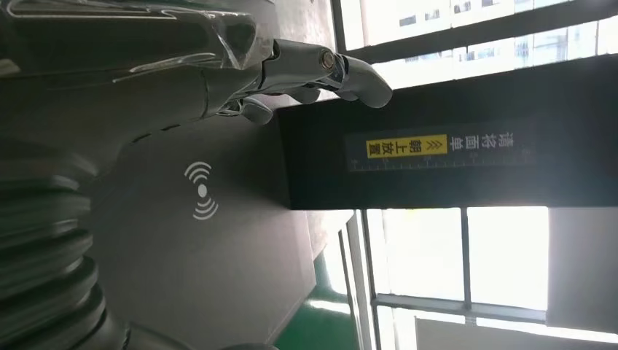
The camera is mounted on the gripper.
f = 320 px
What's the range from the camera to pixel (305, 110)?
37.8 centimetres
